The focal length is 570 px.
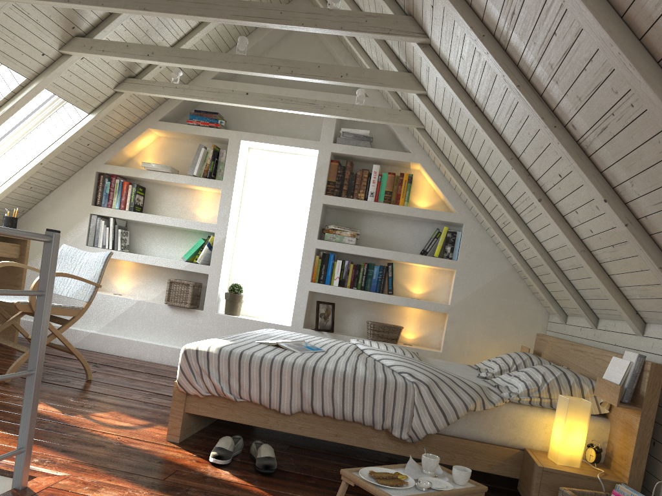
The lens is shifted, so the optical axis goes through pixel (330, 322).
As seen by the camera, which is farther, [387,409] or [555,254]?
[555,254]

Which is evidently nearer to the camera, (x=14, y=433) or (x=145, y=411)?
(x=14, y=433)

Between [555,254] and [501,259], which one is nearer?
[555,254]

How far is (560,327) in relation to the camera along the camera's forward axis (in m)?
3.64

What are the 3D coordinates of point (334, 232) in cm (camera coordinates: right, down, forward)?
(3, -66, 422)

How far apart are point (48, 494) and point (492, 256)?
3.20m

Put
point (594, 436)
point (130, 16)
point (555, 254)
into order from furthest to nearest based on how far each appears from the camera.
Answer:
1. point (130, 16)
2. point (555, 254)
3. point (594, 436)

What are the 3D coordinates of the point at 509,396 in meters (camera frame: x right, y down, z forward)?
(0.74, 0.31, 2.34)

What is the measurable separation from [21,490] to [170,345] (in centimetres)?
267

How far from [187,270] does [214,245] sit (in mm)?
283

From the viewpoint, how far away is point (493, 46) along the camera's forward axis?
1.81 meters

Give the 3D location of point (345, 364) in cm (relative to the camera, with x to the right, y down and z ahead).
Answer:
(6, 19, 250)

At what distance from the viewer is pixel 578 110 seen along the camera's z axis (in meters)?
1.64

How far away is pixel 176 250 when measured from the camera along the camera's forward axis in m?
4.60

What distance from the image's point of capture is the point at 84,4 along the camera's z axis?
8.49 ft

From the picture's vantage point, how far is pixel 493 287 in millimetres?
4057

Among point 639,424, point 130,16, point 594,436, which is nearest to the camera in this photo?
point 639,424

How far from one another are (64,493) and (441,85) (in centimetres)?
231

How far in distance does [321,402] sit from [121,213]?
2.88 meters

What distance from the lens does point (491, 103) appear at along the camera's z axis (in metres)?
2.24

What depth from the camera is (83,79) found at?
3592 millimetres

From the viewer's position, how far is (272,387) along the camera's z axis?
2.38 meters

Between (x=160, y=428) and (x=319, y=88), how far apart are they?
9.69ft
